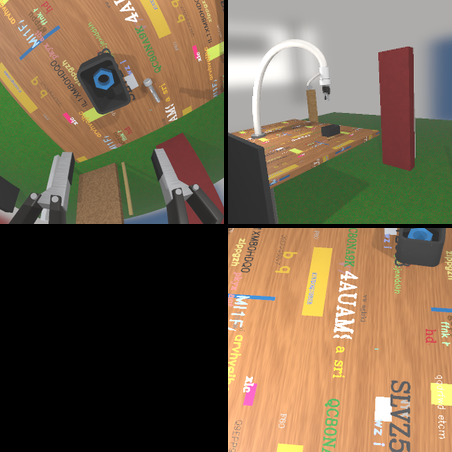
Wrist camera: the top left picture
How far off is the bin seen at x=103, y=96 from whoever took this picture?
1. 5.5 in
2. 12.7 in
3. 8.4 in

2

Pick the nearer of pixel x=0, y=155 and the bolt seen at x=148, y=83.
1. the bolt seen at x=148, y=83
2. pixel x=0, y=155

1

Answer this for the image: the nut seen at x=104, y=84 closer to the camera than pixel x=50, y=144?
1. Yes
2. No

1

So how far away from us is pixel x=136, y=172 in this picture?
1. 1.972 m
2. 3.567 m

1

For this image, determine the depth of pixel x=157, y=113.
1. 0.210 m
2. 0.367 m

2

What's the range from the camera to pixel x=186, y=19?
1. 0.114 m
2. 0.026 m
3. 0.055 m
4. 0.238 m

4

